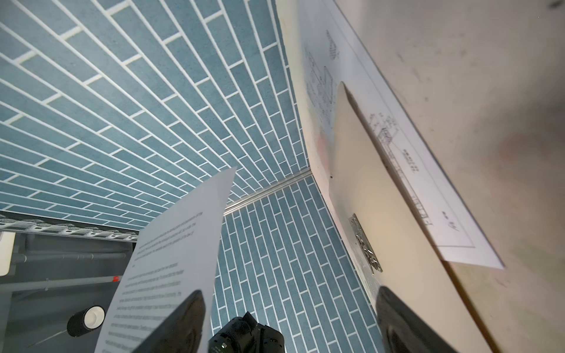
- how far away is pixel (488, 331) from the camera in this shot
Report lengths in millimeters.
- Roughly 131 mm.
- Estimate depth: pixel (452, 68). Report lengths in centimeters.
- Around 8.7 cm.
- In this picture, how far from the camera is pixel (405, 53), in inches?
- 4.3 in or so.
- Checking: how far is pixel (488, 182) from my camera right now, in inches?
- I'd say 3.6 in.
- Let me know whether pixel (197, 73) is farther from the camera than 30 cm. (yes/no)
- yes
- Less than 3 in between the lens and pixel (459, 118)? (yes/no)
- no
